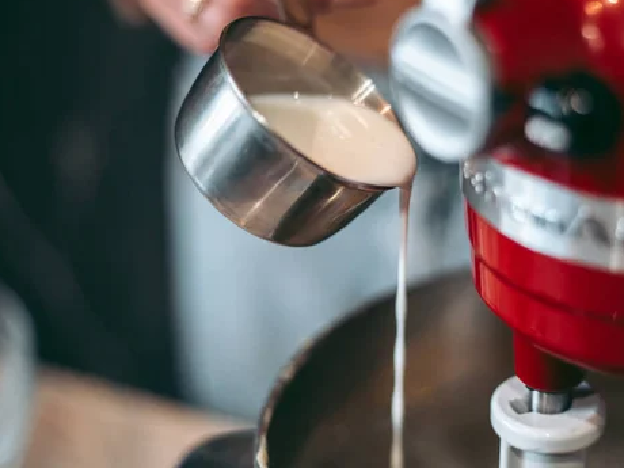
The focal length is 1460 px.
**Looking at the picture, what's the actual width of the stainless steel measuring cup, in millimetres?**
about 78mm

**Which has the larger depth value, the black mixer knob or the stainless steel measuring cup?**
the stainless steel measuring cup

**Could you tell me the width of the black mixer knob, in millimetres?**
about 27mm

